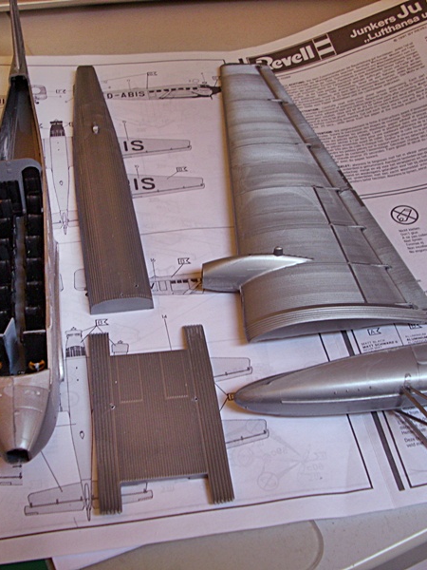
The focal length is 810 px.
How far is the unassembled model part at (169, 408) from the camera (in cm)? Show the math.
Edges: (101, 333), (118, 513)
True size ≈ 6.7 cm
Apparent size = √((118 − 101)² + (513 − 333)²) = 181 px
Distance from the camera = focal length × true size / apparent size = 810 × 6.7 / 181 = 30.0 cm
